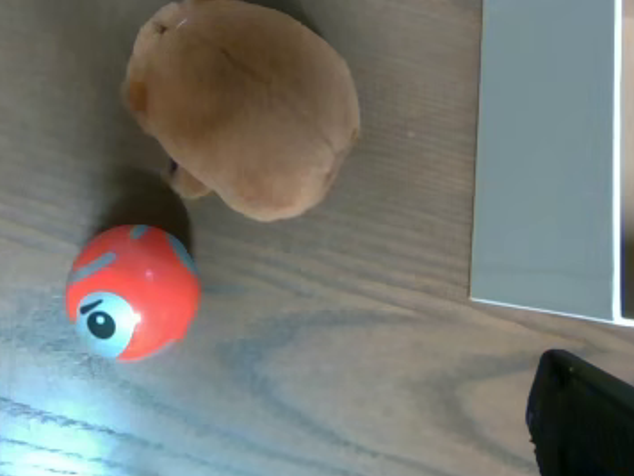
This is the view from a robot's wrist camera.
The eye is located 5.8 inches from the end effector's fingertips.
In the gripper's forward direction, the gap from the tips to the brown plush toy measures 5.9 inches.
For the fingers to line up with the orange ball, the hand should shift 1.8 inches left.
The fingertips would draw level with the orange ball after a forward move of 4.6 inches.
